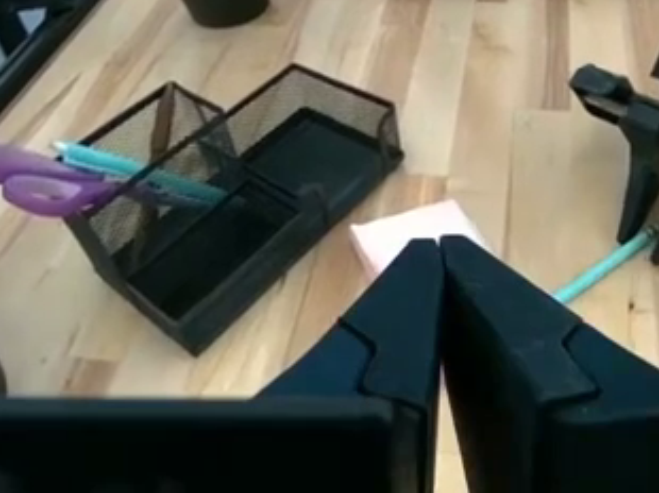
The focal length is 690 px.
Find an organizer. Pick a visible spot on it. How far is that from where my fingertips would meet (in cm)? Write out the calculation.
Where the fingertips would meet: at (442, 271), depth ≈ 11.0 cm
Organizer: at (296, 154), depth ≈ 52.6 cm
Forward = object depth - fingertip depth = 52.6 - 11.0 = 41.6 cm
Right of the fingertips ≈ -7.3 cm
Down from the fingertips ≈ -1.7 cm
Total distance = √(forward² + right² + down²) = √(41.6² + (-7.3)² + (-1.7)²) = 42.3 cm
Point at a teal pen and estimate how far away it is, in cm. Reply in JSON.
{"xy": [640, 241], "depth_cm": 43.9}
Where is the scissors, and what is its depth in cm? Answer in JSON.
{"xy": [49, 188], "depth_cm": 35.7}
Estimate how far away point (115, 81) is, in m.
0.625
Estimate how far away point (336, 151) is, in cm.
52.4
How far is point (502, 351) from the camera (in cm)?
6.9
